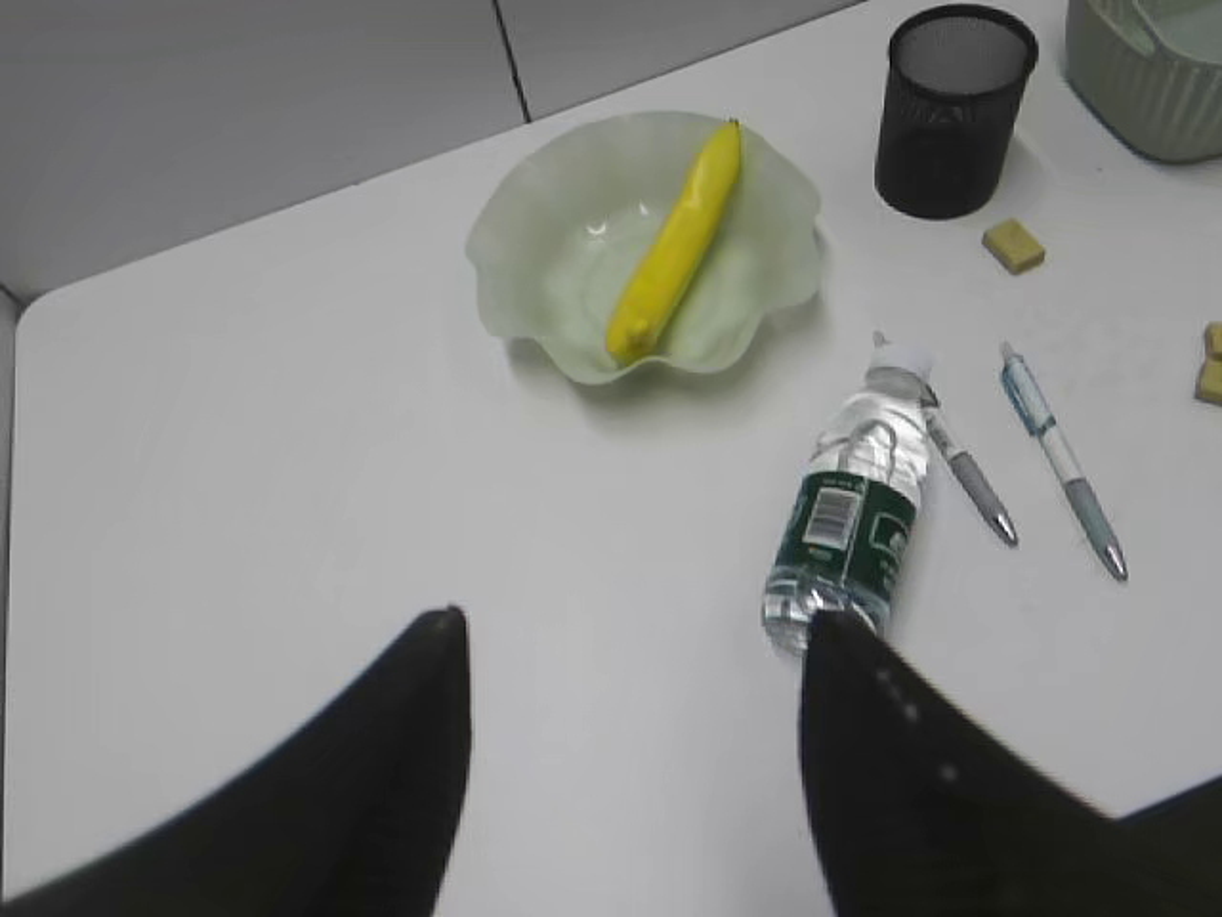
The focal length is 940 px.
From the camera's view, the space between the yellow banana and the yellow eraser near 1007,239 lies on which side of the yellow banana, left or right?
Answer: Right
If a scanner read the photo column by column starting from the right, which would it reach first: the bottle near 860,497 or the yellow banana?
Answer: The bottle
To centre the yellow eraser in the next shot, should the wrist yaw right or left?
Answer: Right
